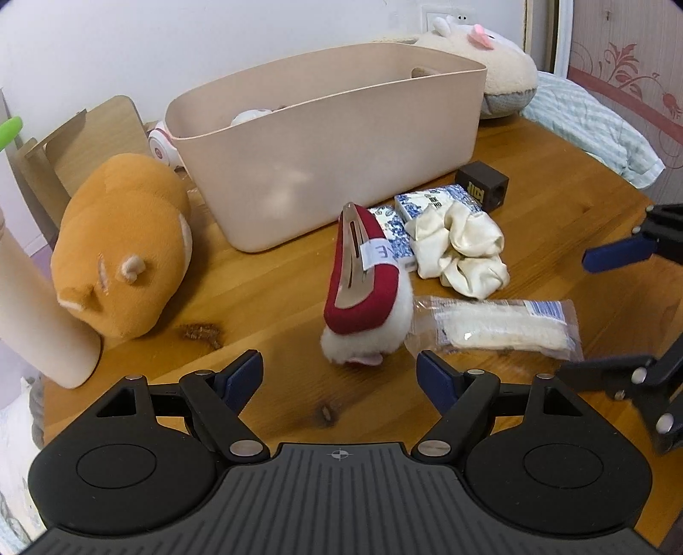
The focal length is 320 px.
> Say how far the spot at pixel column 208, row 332 is from the spot at pixel column 443, row 77.
(A) 264 millimetres
(B) 135 millimetres
A
> What is the depth value of the spot at pixel column 443, row 77?
(A) 203 millimetres
(B) 434 millimetres
A
> Could you estimate how far the spot at pixel column 509, row 235 is from the camera?
(A) 247 millimetres
(B) 135 millimetres
A
> Estimate how far from the lens the spot at pixel column 182, row 391 is.
(A) 179 millimetres
(B) 86 millimetres
B
> What's the depth of the spot at pixel column 608, row 231 in this frame?
(A) 1004 millimetres
(B) 2054 millimetres
(C) 240 millimetres
(D) 491 millimetres
C
